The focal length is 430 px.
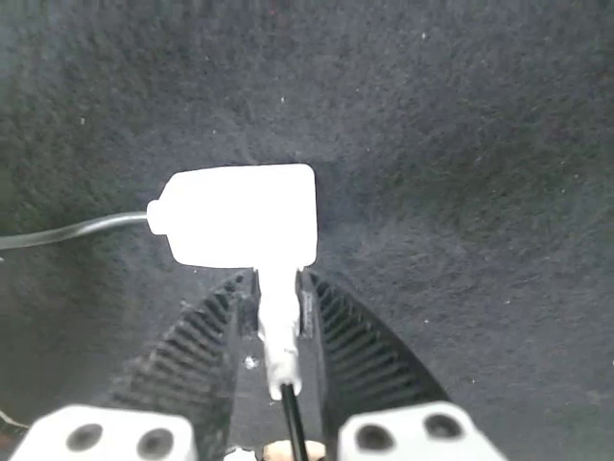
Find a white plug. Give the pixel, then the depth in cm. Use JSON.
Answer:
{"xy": [279, 331], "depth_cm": 12.1}

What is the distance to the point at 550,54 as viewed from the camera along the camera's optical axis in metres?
0.12

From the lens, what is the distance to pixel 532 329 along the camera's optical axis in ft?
0.58

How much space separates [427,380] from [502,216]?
0.08 meters

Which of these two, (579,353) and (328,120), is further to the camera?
(579,353)

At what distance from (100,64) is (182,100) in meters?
0.03

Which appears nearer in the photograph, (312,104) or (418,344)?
(312,104)

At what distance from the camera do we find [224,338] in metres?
0.10

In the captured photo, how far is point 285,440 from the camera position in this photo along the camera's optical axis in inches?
9.16

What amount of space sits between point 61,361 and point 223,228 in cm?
13.1

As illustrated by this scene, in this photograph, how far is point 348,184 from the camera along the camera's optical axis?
144 mm

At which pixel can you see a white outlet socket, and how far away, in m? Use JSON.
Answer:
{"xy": [241, 216], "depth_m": 0.136}

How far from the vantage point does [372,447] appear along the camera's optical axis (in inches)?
2.92

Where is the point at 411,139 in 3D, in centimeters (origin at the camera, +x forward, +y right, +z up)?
(13.3, 3.3, 2.6)

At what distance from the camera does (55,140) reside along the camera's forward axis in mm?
142

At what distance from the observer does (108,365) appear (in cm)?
20.8

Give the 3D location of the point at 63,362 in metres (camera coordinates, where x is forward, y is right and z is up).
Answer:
(0.209, -0.114, -0.066)

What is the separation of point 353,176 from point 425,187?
0.078 ft

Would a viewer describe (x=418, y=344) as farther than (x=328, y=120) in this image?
Yes
